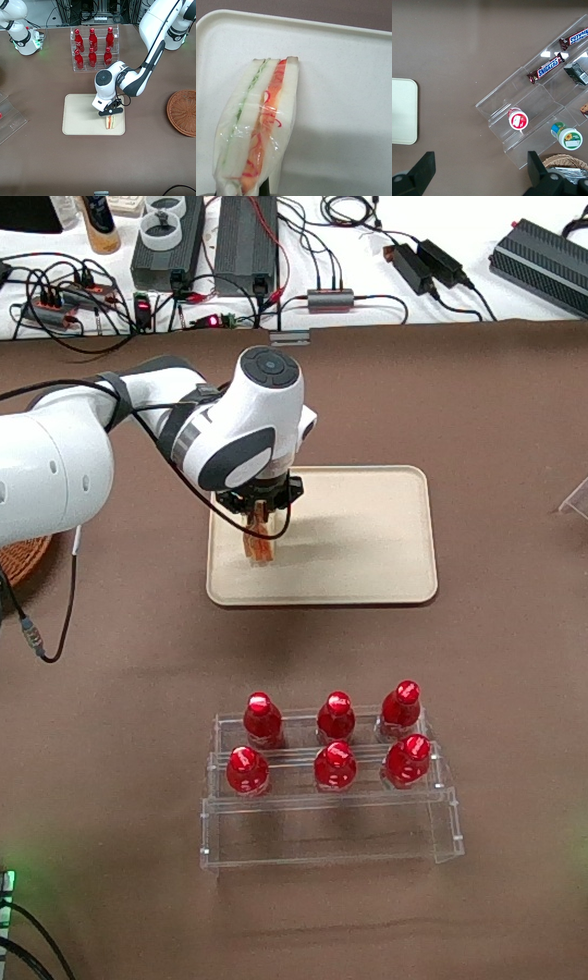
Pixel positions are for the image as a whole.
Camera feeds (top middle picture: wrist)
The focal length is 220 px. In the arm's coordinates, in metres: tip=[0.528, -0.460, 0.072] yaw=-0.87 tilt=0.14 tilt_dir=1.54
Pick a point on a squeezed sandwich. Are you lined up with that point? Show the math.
Squeezed sandwich: pixel (256, 143)
Going straight down, the gripper lands at: (246, 184)
Error right in the image ≈ 0.011 m
Error up in the image ≈ 0.038 m
Image right, in the arm's axes = (cos(yaw), sin(yaw)) = (cos(-0.87), sin(-0.87)) = (0.645, -0.764)
Image up, in the arm's axes = (-sin(yaw), cos(yaw)) = (0.764, 0.645)
Move = error right * image right + error up * image up = 0.011 * (0.645, -0.764) + 0.038 * (0.764, 0.645) = (0.036, 0.016) m
Goal = tip + move = (0.528, -0.460) + (0.036, 0.016) = (0.564, -0.444) m
Length of the move = sqrt(0.036^2 + 0.016^2) = 0.039 m
Lined up (within 0.02 m)? 0.039 >= 0.02, so no
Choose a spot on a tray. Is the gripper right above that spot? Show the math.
Tray: pixel (372, 90)
Going straight down, the gripper lands at: (246, 184)
Error right in the image ≈ 0.116 m
Error up in the image ≈ 0.072 m
Image right, in the arm's axes = (cos(yaw), sin(yaw)) = (cos(-0.87), sin(-0.87)) = (0.645, -0.764)
Image up, in the arm's axes = (-sin(yaw), cos(yaw)) = (0.764, 0.645)
Move = error right * image right + error up * image up = 0.116 * (0.645, -0.764) + 0.072 * (0.764, 0.645) = (0.130, -0.042) m
Goal = tip + move = (0.528, -0.460) + (0.130, -0.042) = (0.658, -0.502) m
Length of the move = sqrt(0.130^2 + (-0.042)^2) = 0.137 m
Lined up (within 0.02 m)? 0.137 >= 0.02, so no
